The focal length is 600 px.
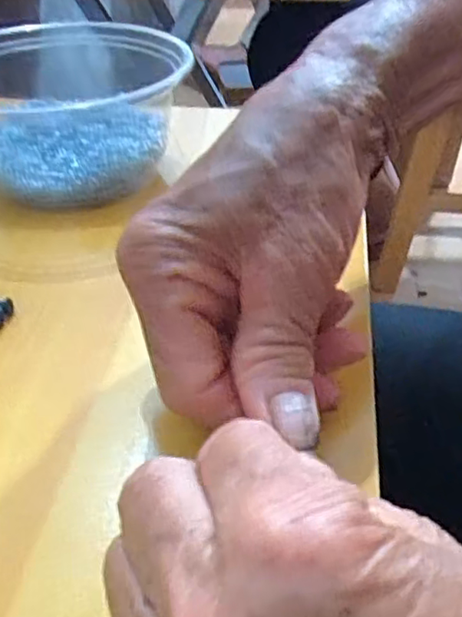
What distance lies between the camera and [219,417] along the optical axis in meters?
0.178

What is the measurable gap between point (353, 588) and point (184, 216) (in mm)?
113

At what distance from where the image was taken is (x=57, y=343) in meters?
0.243

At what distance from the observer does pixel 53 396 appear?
218mm

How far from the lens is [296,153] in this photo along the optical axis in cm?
17.4

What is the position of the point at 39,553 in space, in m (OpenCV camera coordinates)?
(-0.056, 0.071, 0.168)

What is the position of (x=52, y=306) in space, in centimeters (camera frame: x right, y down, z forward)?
(-7.8, -0.1, 26.2)

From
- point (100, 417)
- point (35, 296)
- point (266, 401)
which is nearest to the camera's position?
point (266, 401)

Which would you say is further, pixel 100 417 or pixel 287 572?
pixel 100 417

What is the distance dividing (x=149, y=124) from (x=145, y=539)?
9.95 inches

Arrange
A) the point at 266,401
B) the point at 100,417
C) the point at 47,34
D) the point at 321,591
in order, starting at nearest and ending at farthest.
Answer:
the point at 321,591 < the point at 266,401 < the point at 100,417 < the point at 47,34

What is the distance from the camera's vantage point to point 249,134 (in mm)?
178

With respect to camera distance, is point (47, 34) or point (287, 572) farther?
point (47, 34)

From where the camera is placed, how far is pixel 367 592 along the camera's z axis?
92mm

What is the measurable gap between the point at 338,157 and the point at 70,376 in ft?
0.413

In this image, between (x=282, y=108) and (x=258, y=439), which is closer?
(x=258, y=439)

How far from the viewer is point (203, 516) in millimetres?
116

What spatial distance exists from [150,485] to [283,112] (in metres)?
0.113

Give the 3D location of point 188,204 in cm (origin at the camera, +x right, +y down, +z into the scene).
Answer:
(-1.2, -3.0, 17.5)

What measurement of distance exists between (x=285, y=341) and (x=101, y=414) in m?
0.076

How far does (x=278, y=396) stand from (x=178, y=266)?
0.047 m

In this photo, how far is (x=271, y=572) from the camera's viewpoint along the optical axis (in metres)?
0.092

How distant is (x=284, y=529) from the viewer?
0.095 meters
